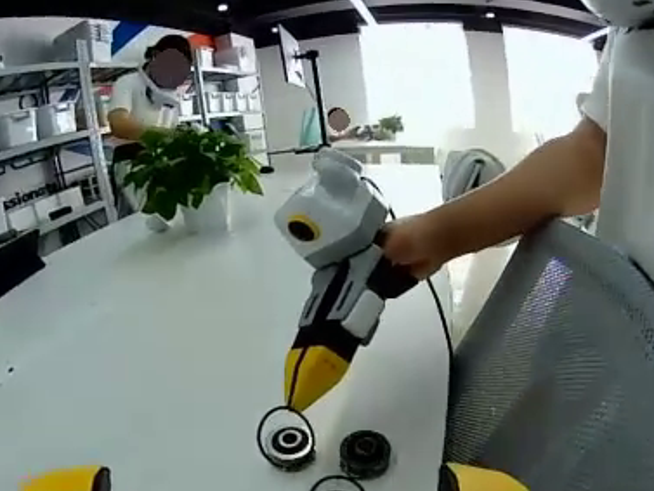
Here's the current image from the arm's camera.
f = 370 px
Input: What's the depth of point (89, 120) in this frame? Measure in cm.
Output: about 212.7 centimeters
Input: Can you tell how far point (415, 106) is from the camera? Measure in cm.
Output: about 524.5 centimeters
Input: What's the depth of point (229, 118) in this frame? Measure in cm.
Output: about 416.5 centimeters
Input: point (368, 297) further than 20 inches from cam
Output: no
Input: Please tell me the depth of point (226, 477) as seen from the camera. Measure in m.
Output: about 0.251 meters
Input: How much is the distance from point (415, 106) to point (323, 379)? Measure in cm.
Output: about 564.9 centimeters
